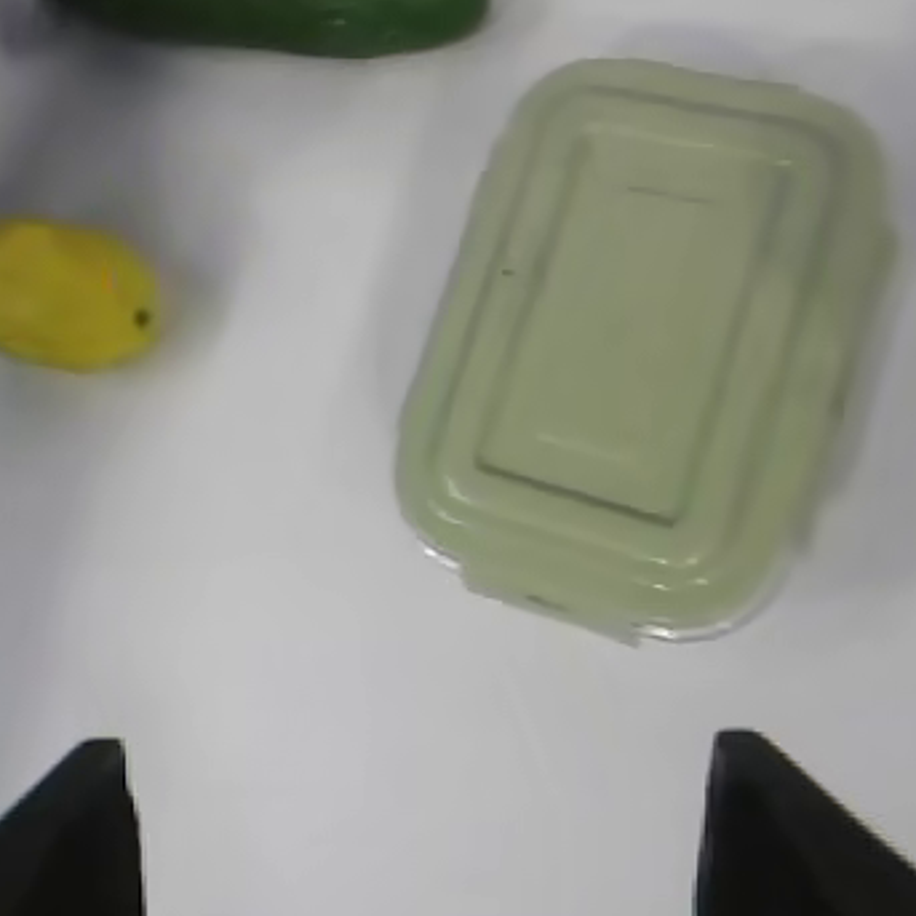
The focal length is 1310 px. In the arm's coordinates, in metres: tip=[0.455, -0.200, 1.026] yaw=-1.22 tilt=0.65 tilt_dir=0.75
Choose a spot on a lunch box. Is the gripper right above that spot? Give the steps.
Lunch box: pixel (644, 345)
Where the gripper would land: (653, 785)
Offset right in the picture ≈ 0.007 m
Offset up in the picture ≈ 0.111 m
Picture right, in the arm's axes = (cos(yaw), sin(yaw)) = (cos(-1.22), sin(-1.22)) = (0.344, -0.939)
Picture up, in the arm's axes = (-sin(yaw), cos(yaw)) = (0.939, 0.344)
Move = offset right × picture right + offset up × picture up = 0.007 × (0.344, -0.939) + 0.111 × (0.939, 0.344) = (0.107, 0.032) m
New position = tip + move = (0.455, -0.200) + (0.107, 0.032) = (0.562, -0.168) m
Length of the move = √(0.107² + 0.032²) = 0.112 m
Lined up (within 0.02 m)? 0.112 ≥ 0.02, so no
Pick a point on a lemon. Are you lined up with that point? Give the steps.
Lemon: pixel (57, 295)
Where the gripper would land: (653, 785)
Offset right in the picture ≈ -0.169 m
Offset up in the picture ≈ 0.147 m
Picture right, in the arm's axes = (cos(yaw), sin(yaw)) = (cos(-1.22), sin(-1.22)) = (0.344, -0.939)
Picture up, in the arm's axes = (-sin(yaw), cos(yaw)) = (0.939, 0.344)
Move = offset right × picture right + offset up × picture up = -0.169 × (0.344, -0.939) + 0.147 × (0.939, 0.344) = (0.080, 0.209) m
New position = tip + move = (0.455, -0.200) + (0.080, 0.209) = (0.535, 0.009) m
Length of the move = √(0.080² + 0.209²) = 0.224 m
Lined up (within 0.02 m)? 0.224 ≥ 0.02, so no
